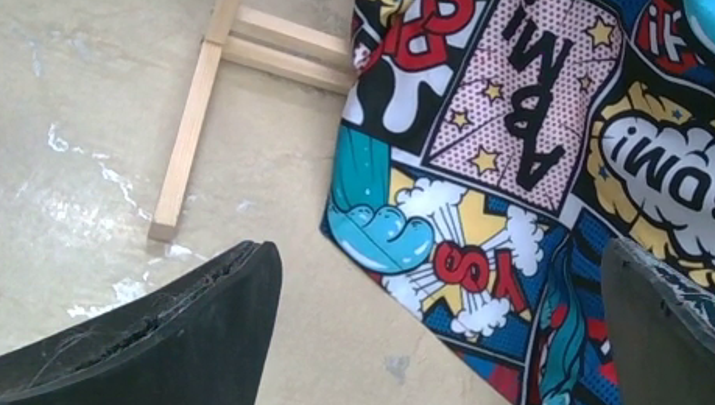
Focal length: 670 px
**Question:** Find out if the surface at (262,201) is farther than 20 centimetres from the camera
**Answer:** Yep.

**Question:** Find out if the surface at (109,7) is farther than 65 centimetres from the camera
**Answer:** Nope.

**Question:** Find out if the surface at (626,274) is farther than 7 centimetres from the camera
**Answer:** Yep.

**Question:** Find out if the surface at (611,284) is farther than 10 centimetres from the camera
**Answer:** Yep.

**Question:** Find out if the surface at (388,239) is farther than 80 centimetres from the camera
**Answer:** Nope.

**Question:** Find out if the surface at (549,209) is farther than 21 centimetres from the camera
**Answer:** Yep.

